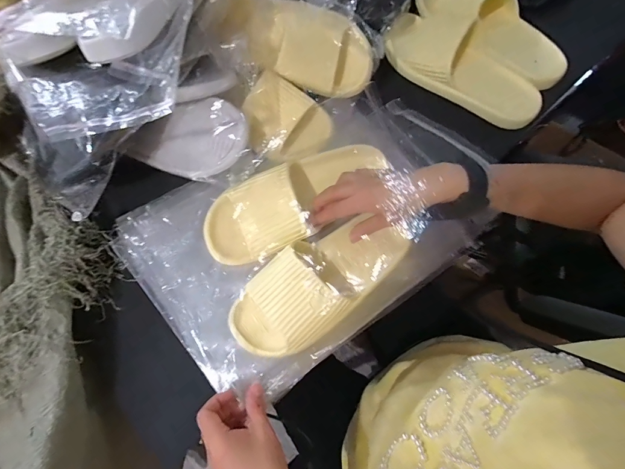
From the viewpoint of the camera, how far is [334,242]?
0.429 metres

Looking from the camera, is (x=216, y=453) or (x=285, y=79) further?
(x=285, y=79)

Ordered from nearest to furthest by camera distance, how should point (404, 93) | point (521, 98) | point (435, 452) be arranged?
point (435, 452) → point (521, 98) → point (404, 93)

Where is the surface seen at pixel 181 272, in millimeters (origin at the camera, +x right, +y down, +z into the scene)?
(-168, 49, 432)

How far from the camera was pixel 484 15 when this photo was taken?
1.713 feet

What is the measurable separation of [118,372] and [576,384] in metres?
0.484

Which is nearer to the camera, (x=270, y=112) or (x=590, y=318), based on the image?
(x=270, y=112)

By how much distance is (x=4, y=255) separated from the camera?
424 millimetres

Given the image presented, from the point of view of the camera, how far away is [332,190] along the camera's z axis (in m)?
0.434

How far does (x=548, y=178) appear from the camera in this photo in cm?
35.2

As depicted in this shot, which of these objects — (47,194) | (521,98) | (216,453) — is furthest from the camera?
(521,98)

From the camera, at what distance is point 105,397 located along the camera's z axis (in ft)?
1.391

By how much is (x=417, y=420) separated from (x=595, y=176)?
0.985 feet

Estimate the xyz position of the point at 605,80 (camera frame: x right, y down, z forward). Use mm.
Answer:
(958, -504, 1103)

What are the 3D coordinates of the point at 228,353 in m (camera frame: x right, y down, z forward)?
(-0.103, 0.144, 0.409)

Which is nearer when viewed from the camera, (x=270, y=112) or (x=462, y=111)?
(x=270, y=112)

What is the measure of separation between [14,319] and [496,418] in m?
0.477

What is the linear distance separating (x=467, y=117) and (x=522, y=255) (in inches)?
16.22

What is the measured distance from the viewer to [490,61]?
20.61 inches

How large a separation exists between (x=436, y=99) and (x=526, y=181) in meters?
0.244

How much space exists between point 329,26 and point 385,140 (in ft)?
0.552

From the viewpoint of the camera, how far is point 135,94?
322 mm

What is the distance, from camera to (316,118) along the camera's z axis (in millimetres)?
476
